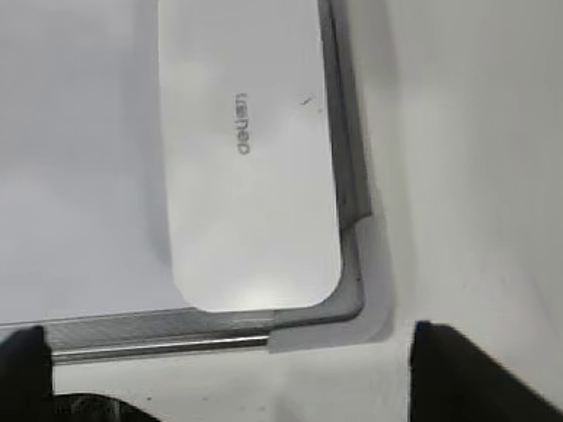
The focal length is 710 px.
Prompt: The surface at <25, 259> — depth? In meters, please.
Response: approx. 0.291 meters

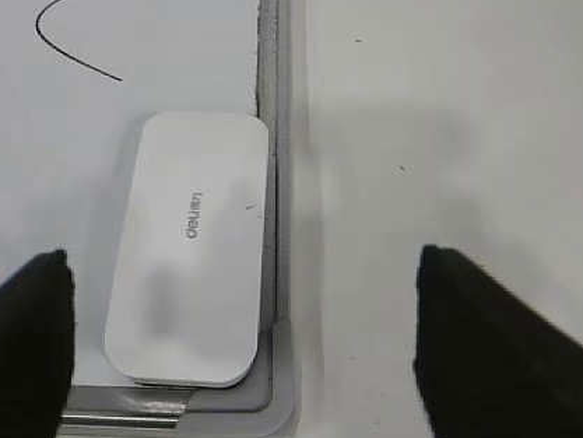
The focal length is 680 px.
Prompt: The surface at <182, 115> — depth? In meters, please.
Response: approx. 0.335 meters

